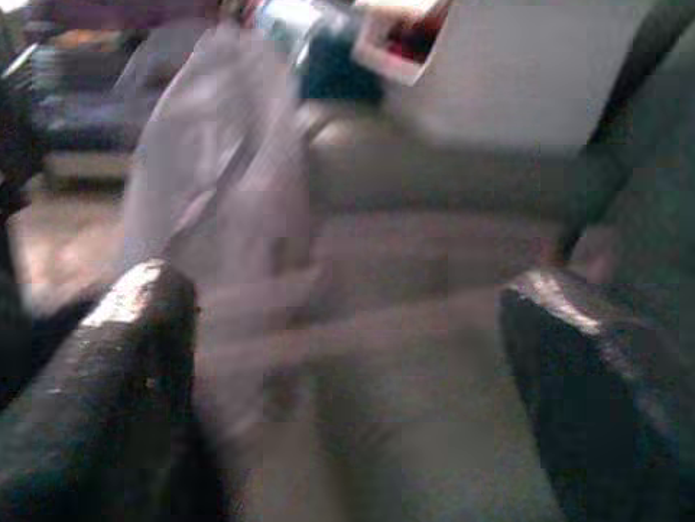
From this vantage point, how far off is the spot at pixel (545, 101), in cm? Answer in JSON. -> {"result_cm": 97.9}
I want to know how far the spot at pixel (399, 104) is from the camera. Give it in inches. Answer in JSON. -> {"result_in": 44.2}
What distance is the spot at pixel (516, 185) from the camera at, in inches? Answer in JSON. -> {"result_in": 38.4}
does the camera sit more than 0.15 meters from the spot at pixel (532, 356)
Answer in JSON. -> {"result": false}
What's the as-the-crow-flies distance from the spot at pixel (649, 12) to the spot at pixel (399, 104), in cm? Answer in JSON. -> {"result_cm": 42.8}
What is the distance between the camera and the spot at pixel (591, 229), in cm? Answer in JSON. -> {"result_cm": 99.6}
